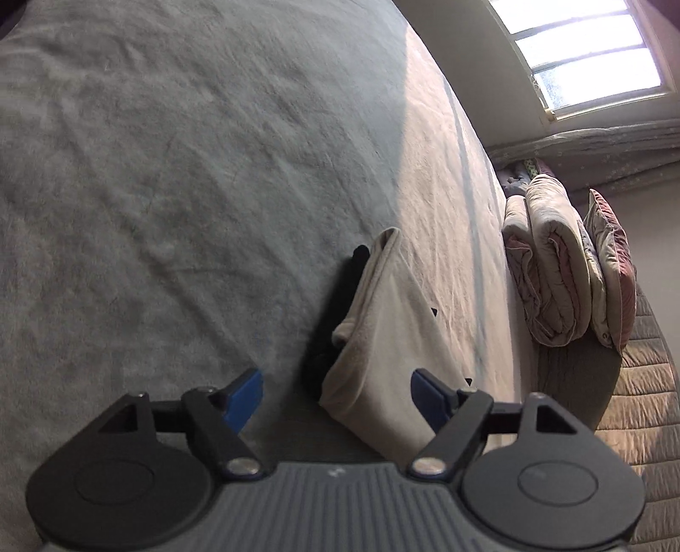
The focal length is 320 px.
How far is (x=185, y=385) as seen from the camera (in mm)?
135

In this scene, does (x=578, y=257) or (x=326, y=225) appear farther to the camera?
(x=578, y=257)

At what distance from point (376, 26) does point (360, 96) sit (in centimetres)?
41.1

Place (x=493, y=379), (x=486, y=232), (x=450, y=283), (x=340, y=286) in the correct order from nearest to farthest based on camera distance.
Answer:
1. (x=340, y=286)
2. (x=450, y=283)
3. (x=493, y=379)
4. (x=486, y=232)

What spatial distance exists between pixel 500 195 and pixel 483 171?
273mm

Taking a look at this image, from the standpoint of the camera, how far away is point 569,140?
4.923 ft

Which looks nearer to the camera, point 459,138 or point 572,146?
point 459,138

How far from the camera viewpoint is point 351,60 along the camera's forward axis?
0.36 m

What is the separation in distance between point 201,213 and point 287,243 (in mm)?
64

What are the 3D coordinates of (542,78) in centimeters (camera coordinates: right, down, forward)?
(153.7, -163.3, 154.0)

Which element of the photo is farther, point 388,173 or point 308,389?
point 388,173

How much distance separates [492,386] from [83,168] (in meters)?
0.63

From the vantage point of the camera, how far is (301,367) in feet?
0.64

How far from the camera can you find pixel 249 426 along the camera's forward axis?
15.8 centimetres

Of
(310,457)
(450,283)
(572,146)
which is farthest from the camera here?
(572,146)

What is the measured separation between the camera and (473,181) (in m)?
0.76

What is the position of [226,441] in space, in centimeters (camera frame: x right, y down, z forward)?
(-2.6, 3.4, 6.8)

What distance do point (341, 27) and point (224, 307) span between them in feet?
1.61

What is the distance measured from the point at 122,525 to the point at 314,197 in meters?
0.24

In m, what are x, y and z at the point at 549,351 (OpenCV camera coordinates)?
(0.836, 0.206, 1.026)

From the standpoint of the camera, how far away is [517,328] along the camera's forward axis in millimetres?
800

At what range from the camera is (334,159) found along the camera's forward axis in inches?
10.54

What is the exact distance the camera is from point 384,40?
53.1 cm
